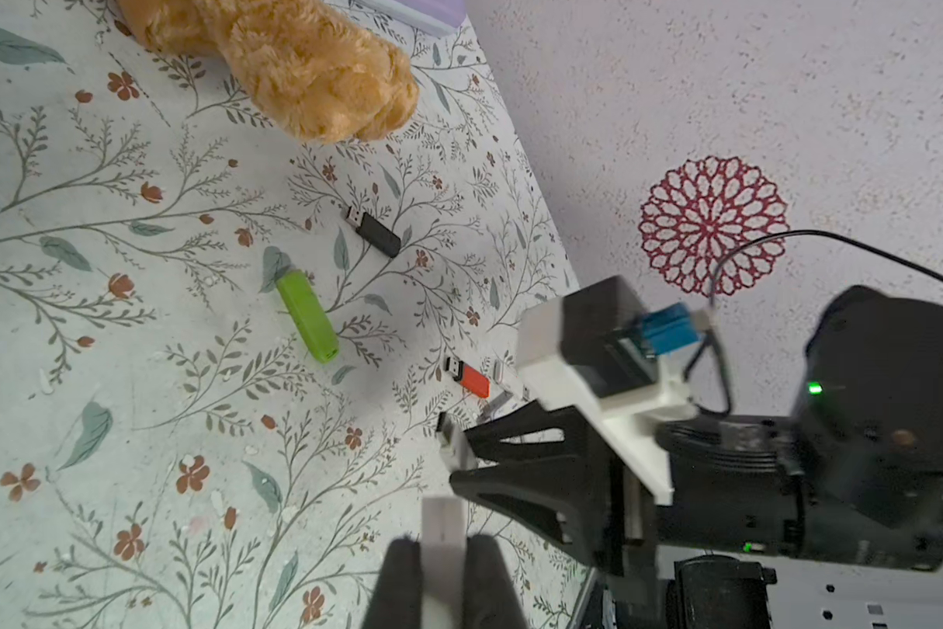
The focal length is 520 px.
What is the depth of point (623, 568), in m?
0.23
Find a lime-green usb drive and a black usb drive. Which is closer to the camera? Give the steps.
Lime-green usb drive: at (317, 335), depth ~ 34.2 cm
Black usb drive: at (375, 231), depth ~ 42.0 cm
Depths: 34.2 < 42.0
Closer to the camera: lime-green usb drive
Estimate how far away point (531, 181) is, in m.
0.70
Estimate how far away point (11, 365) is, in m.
0.22
